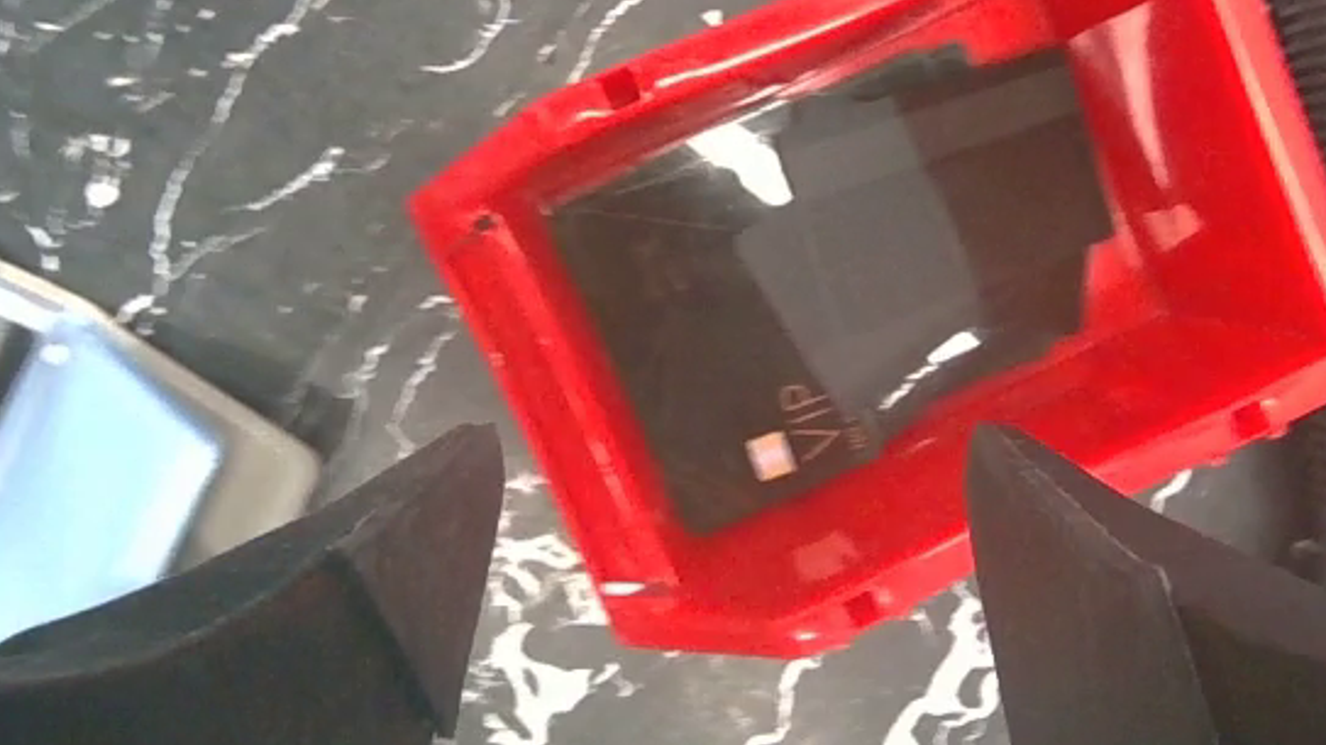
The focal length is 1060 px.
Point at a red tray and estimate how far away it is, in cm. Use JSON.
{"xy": [1271, 206], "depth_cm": 22.1}
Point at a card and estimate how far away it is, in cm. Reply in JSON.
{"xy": [807, 304], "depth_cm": 27.0}
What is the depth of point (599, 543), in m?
0.246
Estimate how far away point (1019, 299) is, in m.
0.279
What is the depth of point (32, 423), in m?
0.255
